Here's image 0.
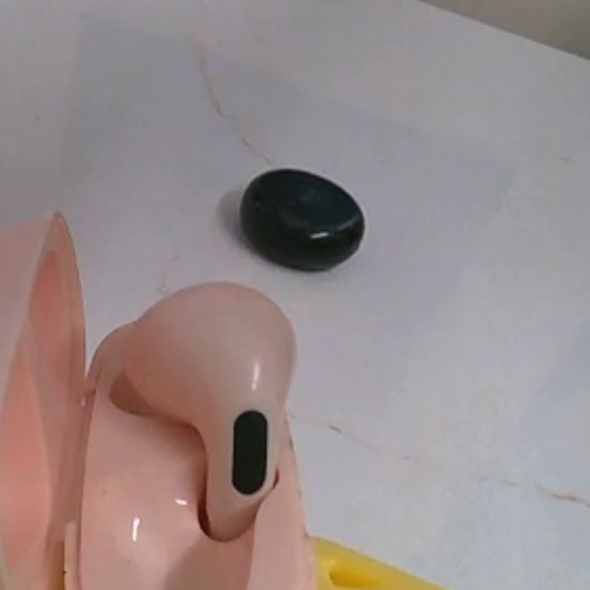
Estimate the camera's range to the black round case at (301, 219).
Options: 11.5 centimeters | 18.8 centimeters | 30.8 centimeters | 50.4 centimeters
30.8 centimeters

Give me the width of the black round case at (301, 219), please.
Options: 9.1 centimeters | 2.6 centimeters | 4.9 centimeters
4.9 centimeters

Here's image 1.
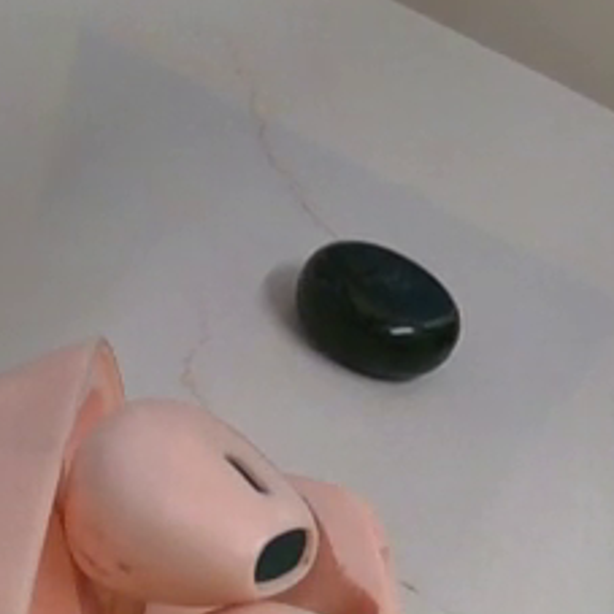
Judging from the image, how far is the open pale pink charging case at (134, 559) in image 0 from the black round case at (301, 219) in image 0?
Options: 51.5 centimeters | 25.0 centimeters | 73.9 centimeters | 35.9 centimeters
25.0 centimeters

